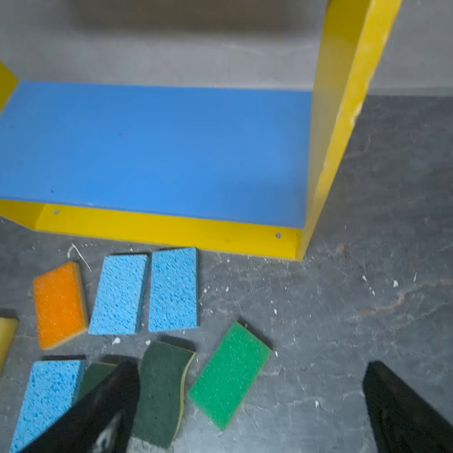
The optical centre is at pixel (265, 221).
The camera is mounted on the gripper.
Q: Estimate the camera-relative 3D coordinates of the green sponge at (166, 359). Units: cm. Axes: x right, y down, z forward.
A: (-12.4, 18.0, 36.8)
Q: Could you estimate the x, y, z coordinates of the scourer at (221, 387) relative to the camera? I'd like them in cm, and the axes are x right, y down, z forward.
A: (-4.2, 20.8, 35.0)
